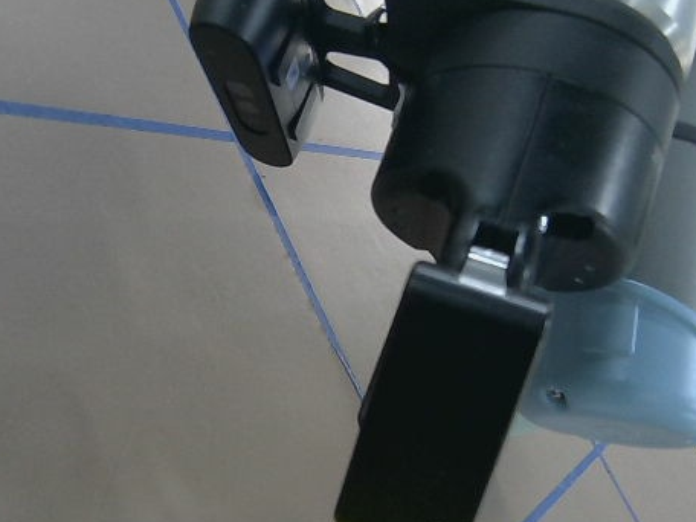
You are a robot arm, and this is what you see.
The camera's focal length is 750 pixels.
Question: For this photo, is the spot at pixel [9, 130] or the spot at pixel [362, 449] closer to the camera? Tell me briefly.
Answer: Looks like the spot at pixel [362, 449].

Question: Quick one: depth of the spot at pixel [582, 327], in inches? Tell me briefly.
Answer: I'd estimate 9.4 in.

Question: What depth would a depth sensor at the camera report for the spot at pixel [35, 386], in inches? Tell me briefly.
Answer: About 14.7 in from the camera.

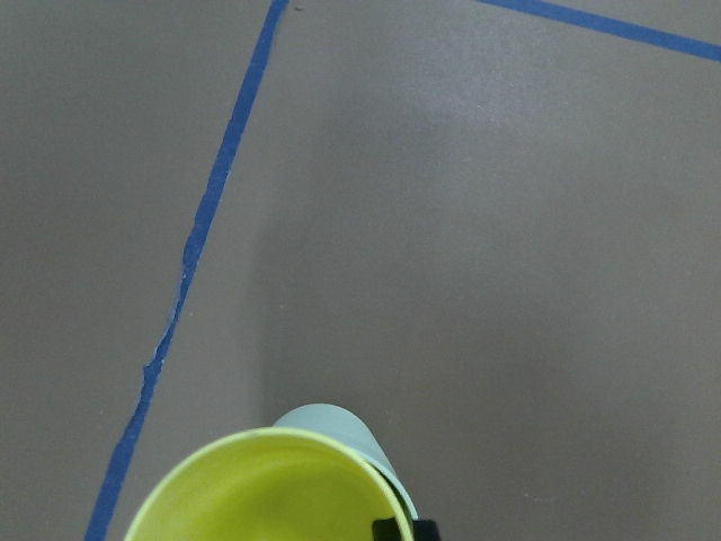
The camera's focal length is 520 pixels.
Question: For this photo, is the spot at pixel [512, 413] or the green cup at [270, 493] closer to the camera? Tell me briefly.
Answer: Looks like the green cup at [270, 493].

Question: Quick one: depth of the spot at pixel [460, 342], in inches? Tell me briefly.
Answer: I'd estimate 10.9 in.

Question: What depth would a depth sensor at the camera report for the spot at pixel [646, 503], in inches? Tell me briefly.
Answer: About 10.4 in from the camera.

